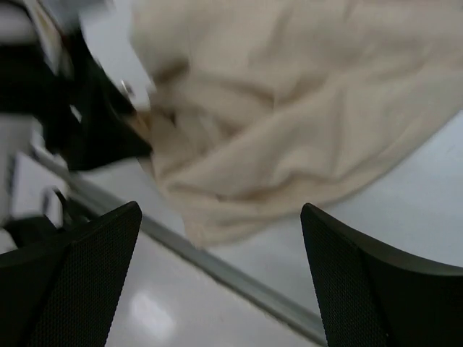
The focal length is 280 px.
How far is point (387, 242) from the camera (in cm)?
27.9
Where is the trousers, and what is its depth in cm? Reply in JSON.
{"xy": [289, 108], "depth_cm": 29.4}
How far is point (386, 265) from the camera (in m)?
0.072
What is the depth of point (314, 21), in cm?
28.9
